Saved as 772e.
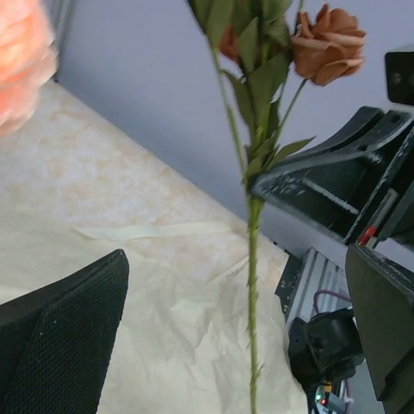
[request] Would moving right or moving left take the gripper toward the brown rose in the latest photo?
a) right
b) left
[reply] a) right
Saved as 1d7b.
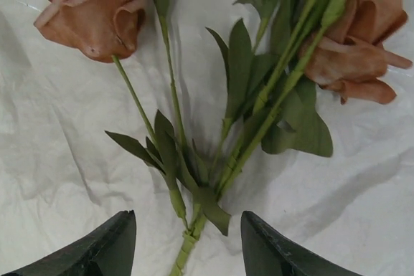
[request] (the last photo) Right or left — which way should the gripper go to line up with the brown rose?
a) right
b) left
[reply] b) left
